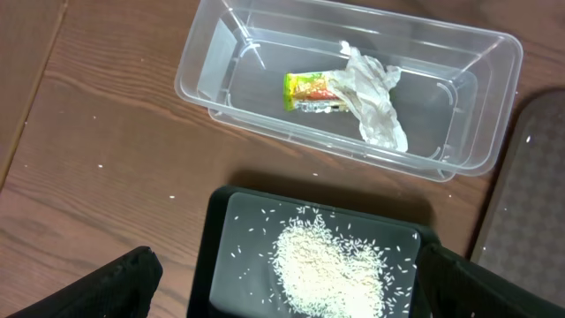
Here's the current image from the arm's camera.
### Straight-line distance, gripper fingertips to the yellow-green wrapper @ [311, 93]? Report lengths in mm. Use a full sentence.
From the end effector fingertips to the yellow-green wrapper @ [311, 93] it is 286 mm.

### Is 130 mm more than the distance from the fingertips to the crumpled napkin @ [375, 100]? (yes/no)
no

### Is the gap between the fingertips and the black tray @ [250, 250] smaller than 130 mm? (yes/no)
no

